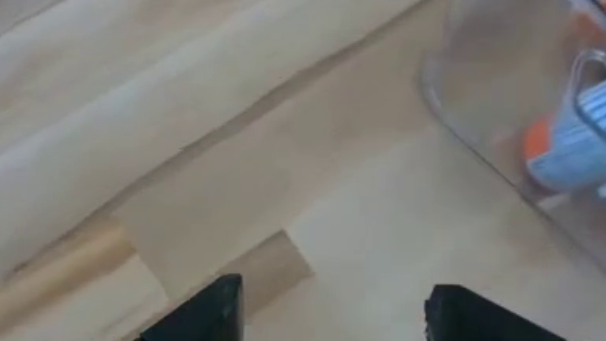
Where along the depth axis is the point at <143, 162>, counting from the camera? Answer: ~20.8 cm
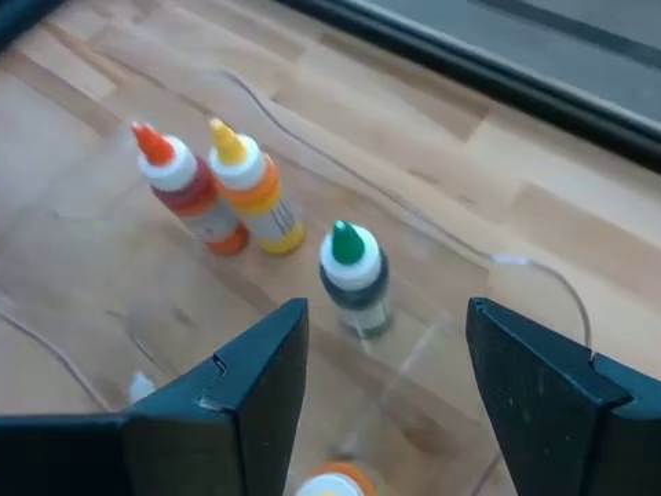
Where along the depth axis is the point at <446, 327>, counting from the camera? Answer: ~28.2 cm
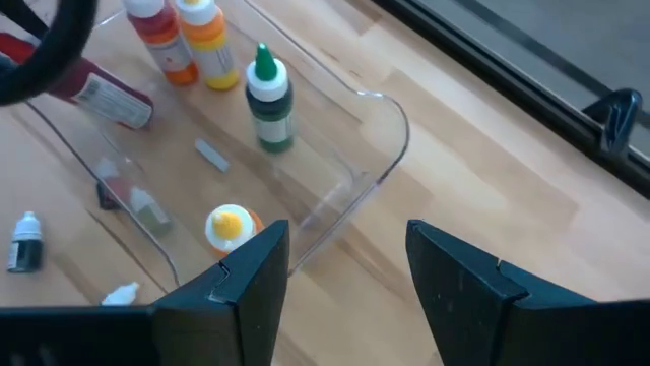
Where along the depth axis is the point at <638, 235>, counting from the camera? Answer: ~30.7 cm
